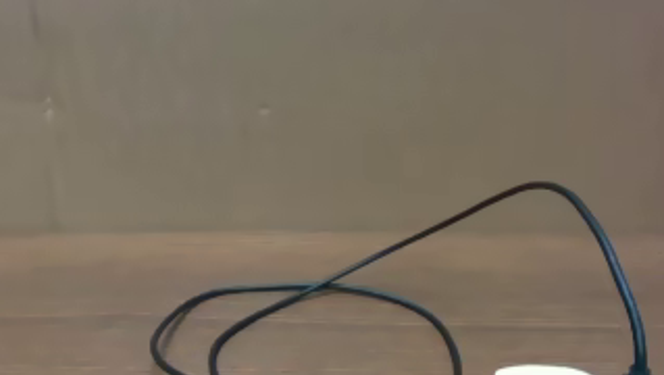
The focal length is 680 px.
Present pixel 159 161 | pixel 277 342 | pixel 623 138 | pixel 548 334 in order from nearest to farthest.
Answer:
pixel 277 342 → pixel 548 334 → pixel 159 161 → pixel 623 138

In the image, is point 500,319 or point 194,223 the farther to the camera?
point 194,223

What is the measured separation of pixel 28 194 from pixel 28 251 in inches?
2.44

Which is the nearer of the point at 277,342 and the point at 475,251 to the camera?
the point at 277,342

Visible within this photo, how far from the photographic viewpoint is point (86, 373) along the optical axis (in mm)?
409

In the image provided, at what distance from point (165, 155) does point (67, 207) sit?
0.108 metres

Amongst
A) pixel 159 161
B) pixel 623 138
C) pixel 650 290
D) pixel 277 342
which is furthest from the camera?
pixel 623 138

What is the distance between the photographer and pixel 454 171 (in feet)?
2.117

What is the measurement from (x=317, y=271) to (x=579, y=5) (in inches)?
12.18

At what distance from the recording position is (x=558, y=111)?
0.638 metres

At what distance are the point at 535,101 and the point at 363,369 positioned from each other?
315 mm

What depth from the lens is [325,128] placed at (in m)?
0.618

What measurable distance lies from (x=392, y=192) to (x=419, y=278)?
0.108 metres

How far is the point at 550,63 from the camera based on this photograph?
0.624 metres

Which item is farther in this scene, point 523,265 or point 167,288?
point 523,265

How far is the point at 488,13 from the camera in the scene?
0.603 m

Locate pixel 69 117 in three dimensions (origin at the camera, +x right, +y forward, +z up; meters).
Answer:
(-0.235, 0.585, 0.063)

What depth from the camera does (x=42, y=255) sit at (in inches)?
22.22

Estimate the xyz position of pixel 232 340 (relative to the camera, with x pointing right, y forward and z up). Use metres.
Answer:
(-0.070, 0.457, -0.106)

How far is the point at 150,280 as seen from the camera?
20.89 inches

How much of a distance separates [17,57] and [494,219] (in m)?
0.456

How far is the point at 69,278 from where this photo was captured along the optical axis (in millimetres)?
526

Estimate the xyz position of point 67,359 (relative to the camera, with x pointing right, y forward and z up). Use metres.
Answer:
(-0.176, 0.423, -0.114)
